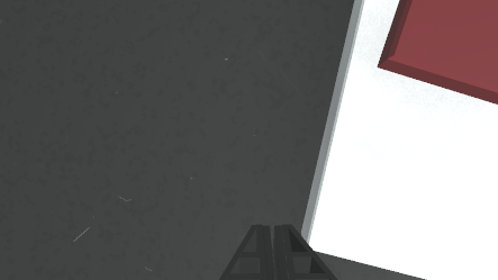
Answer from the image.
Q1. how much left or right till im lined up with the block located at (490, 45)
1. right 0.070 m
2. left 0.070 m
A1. 1

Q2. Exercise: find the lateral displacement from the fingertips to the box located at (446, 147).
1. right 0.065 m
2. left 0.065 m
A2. 1

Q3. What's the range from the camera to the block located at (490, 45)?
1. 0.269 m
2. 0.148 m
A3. 2

